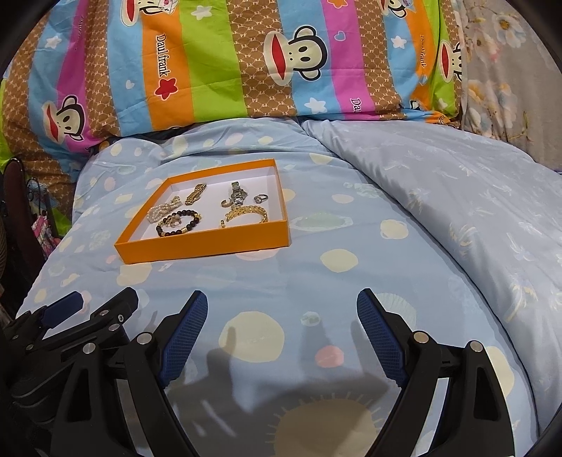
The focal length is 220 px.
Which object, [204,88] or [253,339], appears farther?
[204,88]

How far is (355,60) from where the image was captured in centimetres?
50.3

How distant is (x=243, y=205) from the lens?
299mm

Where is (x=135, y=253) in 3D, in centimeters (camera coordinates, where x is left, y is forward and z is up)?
(17.0, 21.0, -2.0)

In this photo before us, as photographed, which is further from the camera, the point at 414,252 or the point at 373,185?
the point at 373,185

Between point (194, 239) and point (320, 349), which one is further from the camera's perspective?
point (194, 239)

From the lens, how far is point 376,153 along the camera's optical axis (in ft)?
1.126

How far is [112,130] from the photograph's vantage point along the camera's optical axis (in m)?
0.465

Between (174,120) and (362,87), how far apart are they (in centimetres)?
59.4

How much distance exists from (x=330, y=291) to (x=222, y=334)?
9.3 cm

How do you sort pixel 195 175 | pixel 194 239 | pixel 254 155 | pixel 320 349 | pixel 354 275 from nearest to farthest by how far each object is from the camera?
pixel 320 349, pixel 354 275, pixel 194 239, pixel 195 175, pixel 254 155

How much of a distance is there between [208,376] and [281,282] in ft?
0.326

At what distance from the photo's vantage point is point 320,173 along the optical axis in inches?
14.29

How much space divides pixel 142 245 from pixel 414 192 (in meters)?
0.328

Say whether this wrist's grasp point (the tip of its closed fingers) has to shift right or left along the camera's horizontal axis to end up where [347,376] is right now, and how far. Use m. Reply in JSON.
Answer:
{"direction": "right", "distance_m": 0.041}

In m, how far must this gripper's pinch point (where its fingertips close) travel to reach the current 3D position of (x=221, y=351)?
0.065

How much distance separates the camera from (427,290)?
0.156 m

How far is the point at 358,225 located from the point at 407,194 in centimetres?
8.2

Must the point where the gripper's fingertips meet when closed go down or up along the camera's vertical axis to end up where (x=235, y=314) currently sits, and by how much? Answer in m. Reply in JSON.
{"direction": "down", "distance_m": 0.026}

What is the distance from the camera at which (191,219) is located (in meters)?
0.286

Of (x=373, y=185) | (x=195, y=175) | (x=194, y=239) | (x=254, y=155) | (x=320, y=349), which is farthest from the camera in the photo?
(x=254, y=155)

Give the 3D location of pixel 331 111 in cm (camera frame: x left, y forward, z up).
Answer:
(-14.9, 57.4, 37.9)

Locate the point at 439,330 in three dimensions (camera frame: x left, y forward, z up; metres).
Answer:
(-0.122, 0.125, -0.074)

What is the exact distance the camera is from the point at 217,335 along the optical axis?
0.147 meters

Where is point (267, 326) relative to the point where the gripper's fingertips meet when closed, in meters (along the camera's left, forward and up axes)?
(0.013, 0.022, -0.030)

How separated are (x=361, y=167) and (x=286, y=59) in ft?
1.414

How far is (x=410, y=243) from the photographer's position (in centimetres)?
20.7
